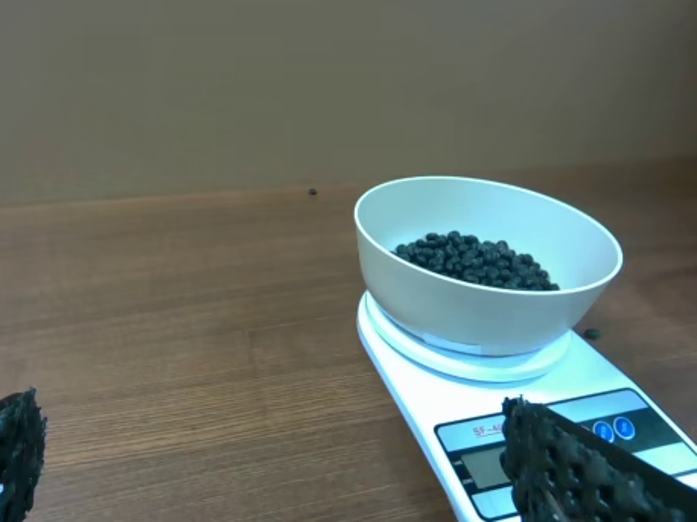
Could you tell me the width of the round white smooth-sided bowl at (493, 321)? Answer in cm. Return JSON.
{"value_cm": 13.6}
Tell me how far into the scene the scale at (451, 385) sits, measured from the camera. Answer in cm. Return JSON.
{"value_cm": 30.4}
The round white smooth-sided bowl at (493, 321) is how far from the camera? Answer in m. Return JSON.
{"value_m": 0.266}
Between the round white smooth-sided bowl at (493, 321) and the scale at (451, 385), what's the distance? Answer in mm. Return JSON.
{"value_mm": 59}
